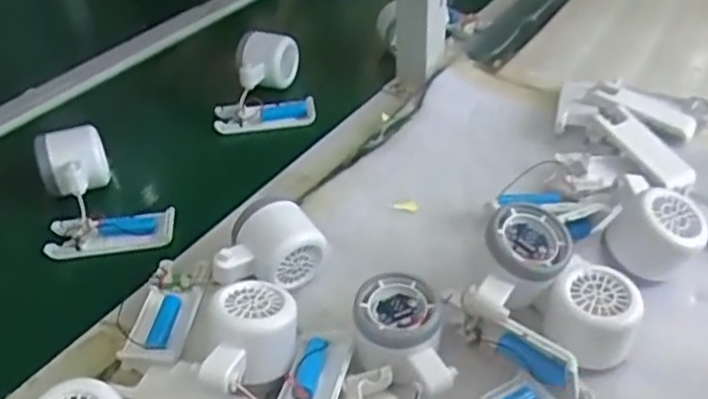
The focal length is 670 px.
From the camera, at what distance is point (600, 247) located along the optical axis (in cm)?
52.1

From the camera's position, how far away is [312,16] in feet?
4.37

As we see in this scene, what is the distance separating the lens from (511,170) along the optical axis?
0.63 metres

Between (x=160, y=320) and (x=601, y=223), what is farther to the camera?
(x=601, y=223)

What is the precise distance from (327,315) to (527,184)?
8.64 inches

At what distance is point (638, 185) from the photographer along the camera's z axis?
20.28 inches

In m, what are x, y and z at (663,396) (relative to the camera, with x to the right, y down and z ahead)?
(0.203, 0.129, 0.441)

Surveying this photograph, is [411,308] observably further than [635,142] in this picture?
No

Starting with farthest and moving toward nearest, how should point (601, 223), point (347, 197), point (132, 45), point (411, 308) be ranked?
point (132, 45) → point (347, 197) → point (601, 223) → point (411, 308)

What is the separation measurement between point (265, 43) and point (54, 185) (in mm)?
265

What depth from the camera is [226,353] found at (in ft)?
1.33

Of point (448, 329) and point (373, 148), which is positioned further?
point (373, 148)

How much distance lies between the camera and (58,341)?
2.313 feet

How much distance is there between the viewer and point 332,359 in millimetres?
438

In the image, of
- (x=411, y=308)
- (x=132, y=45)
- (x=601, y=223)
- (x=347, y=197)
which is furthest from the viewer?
(x=132, y=45)

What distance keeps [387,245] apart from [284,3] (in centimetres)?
86.4

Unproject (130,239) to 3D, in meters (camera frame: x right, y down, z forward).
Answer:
(-0.192, 0.035, 0.575)

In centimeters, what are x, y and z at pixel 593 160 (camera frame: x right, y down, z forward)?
(21.4, -3.4, 60.2)

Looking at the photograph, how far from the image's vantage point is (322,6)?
129.7 centimetres

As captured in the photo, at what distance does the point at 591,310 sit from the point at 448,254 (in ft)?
0.44

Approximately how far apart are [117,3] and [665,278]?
975 mm

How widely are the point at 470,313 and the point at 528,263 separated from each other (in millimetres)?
51
